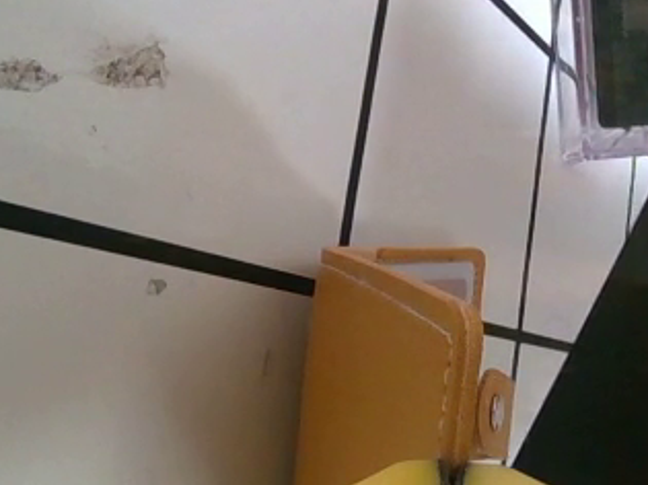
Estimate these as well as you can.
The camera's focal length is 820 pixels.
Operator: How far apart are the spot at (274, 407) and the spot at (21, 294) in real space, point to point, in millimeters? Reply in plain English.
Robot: The spot at (274, 407) and the spot at (21, 294) sit about 63 millimeters from each other.
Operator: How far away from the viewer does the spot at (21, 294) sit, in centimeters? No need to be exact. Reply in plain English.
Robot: Looking through the camera, the spot at (21, 294) is about 13 centimeters away.
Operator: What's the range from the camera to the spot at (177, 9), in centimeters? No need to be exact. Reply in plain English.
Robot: The distance from the camera to the spot at (177, 9) is 15 centimeters.
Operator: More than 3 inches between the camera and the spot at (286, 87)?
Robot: Yes
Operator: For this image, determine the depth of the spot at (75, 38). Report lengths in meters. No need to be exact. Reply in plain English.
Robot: The spot at (75, 38) is at a depth of 0.14 meters.
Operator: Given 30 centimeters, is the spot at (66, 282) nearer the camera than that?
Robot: Yes
